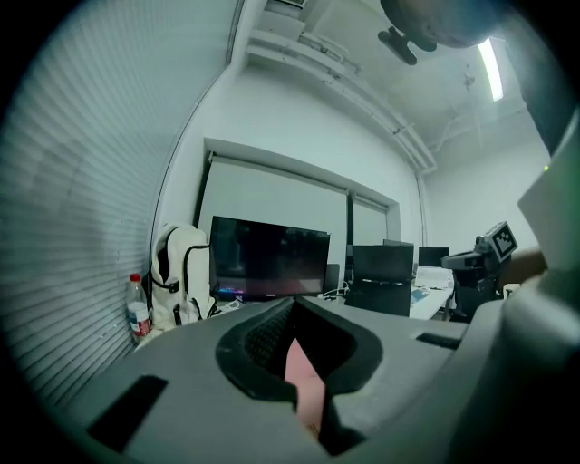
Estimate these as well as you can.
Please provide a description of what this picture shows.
The picture is a wide-angle view of an indoor workspace, with a dark gripper in the foreground, several screens, a light-coloured backpack and a plastic bottle beside a ribbed wall or blind, and pipes running along the ceiling.
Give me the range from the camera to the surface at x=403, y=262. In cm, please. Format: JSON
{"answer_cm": 63.5}
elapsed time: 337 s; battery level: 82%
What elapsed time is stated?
The stated elapsed time is 337 s.
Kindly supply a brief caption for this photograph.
Gripper's view of an office workspace
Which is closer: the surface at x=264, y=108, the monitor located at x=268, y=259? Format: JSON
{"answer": "monitor located at x=268, y=259"}
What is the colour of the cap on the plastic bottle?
The cap of the bottle is red.
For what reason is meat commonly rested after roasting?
Meat is rested so that it retains more of its juices when it is carved.
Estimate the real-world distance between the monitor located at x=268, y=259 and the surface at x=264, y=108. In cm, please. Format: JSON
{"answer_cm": 123.0}
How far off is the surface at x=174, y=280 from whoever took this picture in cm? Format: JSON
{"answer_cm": 34.7}
